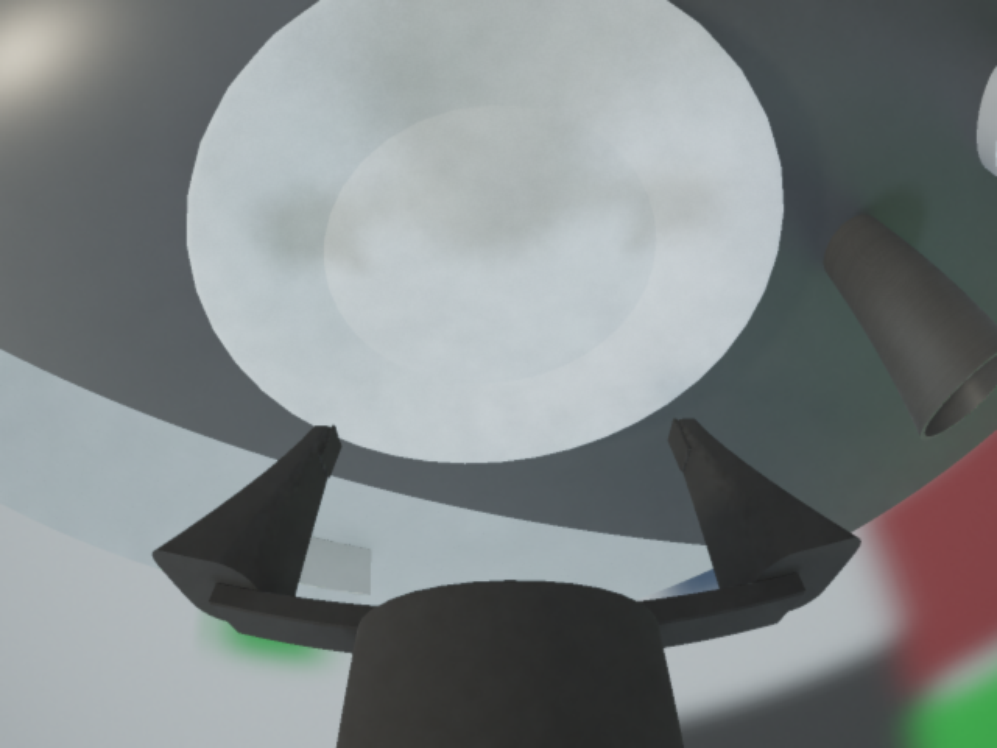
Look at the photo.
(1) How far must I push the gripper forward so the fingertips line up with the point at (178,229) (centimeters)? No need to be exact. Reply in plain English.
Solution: Only counting the approach direction, the point at (178,229) is forward of the fingertip plane by 7 centimeters.
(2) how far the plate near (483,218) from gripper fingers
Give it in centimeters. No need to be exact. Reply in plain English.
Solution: The plate near (483,218) sits 9 centimeters from the gripper's fingertips.
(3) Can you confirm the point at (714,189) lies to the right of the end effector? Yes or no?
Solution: Yes.
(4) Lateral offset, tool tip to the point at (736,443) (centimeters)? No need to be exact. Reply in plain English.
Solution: For the fingers to line up with the point at (736,443), the hand should shift 21 centimeters right.
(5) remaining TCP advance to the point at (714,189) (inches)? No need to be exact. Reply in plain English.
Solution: The approach depth from the fingertips to the point at (714,189) is about 3 inches.
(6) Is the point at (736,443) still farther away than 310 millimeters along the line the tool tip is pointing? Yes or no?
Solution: No.
